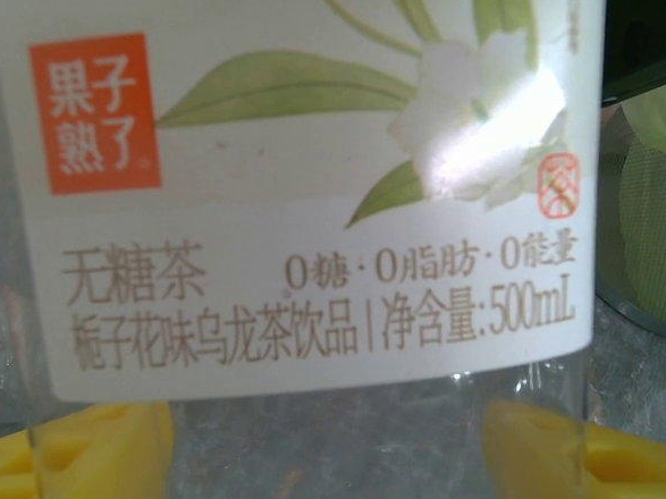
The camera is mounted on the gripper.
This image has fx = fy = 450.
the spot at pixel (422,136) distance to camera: 0.05 m
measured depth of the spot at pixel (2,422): 0.26 m
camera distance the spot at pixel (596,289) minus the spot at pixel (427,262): 0.34 m
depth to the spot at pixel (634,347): 0.38 m
